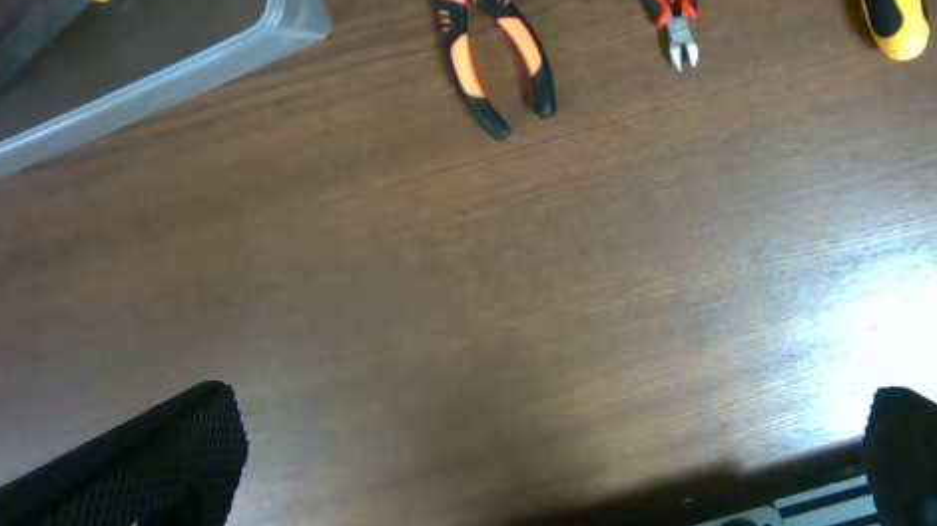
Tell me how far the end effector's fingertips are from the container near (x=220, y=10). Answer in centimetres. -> Approximately 38 centimetres.
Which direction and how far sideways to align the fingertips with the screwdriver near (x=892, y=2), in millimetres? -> Estimate: 185 millimetres right.
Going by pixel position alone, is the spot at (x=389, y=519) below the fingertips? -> Yes.
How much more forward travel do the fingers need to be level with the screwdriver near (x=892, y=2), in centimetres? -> Roughly 29 centimetres.
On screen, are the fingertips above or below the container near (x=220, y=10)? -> The fingertips appear below the container near (x=220, y=10) in the picture.
